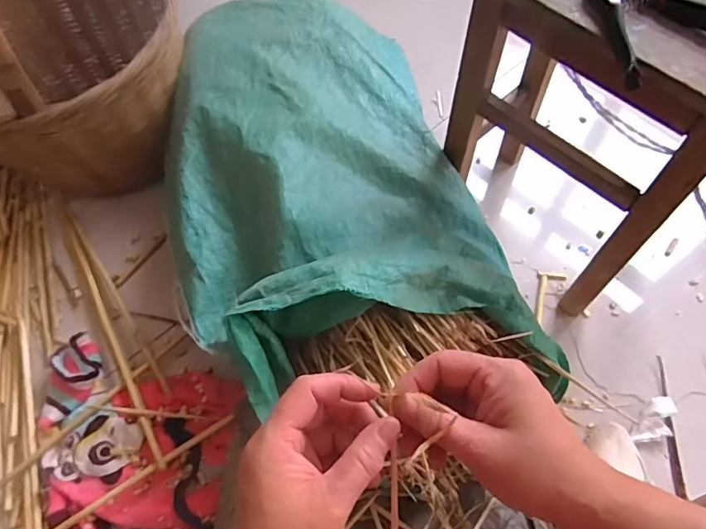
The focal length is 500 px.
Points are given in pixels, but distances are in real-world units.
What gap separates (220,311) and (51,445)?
1.062 ft

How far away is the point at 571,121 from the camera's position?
1060 millimetres

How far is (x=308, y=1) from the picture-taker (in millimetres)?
909

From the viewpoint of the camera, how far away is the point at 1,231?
93.4 cm

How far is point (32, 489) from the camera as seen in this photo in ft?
2.392

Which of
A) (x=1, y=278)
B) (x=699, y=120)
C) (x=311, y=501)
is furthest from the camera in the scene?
(x=1, y=278)

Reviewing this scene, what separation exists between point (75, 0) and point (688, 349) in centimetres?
126.5

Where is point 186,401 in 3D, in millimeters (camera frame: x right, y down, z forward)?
(-248, 209, 770)

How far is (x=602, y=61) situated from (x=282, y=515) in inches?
20.49

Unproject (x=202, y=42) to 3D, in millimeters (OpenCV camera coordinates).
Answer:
(-231, -345, 859)

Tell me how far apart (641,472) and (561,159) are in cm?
46.2

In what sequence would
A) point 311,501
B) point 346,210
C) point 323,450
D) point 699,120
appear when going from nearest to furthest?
point 311,501 < point 323,450 < point 699,120 < point 346,210

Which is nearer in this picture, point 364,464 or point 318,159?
point 364,464

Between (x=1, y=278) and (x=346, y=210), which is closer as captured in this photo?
(x=346, y=210)

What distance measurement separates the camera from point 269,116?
2.473 feet

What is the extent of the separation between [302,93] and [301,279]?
1.138 feet

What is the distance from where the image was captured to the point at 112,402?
2.469ft

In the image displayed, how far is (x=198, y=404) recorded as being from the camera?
30.43 inches

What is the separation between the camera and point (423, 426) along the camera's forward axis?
272 mm

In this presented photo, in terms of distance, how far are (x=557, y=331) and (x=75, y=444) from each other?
0.767 m

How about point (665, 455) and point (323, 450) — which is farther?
point (665, 455)

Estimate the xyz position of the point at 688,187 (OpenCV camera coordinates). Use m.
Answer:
(0.369, -0.084, 0.535)

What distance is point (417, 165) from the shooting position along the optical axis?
0.762 m
